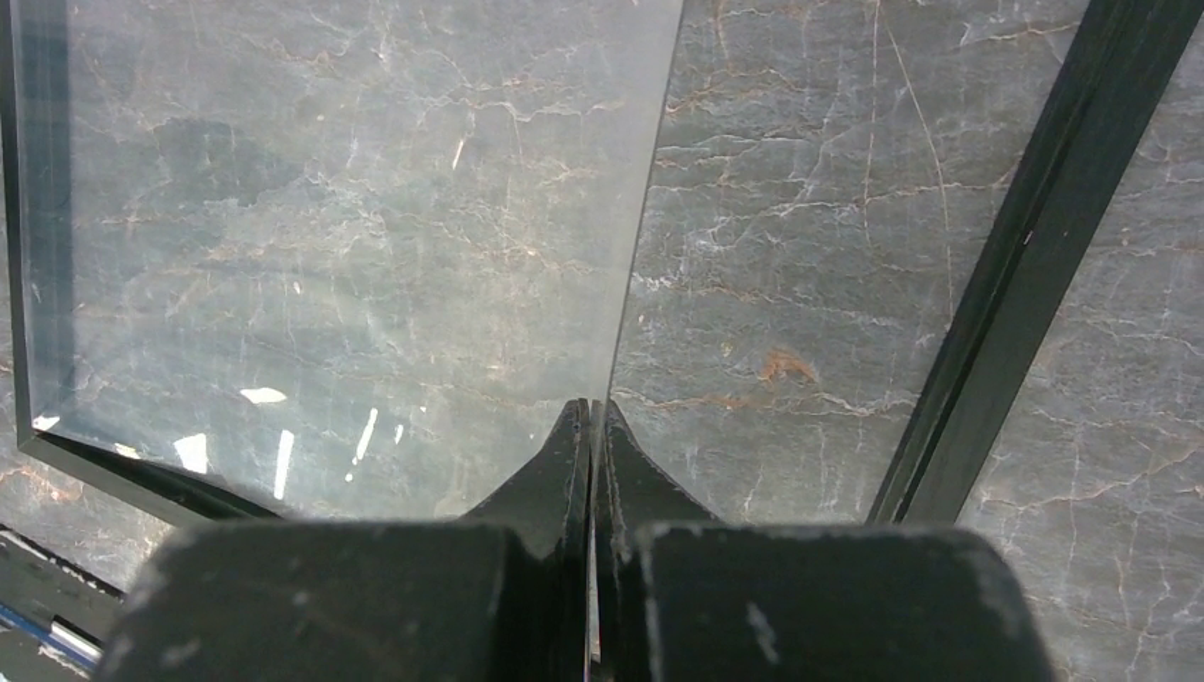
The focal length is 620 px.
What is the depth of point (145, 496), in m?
0.319
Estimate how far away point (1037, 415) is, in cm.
19.9
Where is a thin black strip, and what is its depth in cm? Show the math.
Location: (1135, 31)
Endpoints: (988, 238), (1070, 278)
Size in the image = √((1070 - 988)² + (278 - 238)²) = 91 px
Real size ≈ 2.7 cm
Depth = focal length · real size / size in the image = 620 · 2.7 / 91 = 18.4 cm
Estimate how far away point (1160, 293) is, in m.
0.182
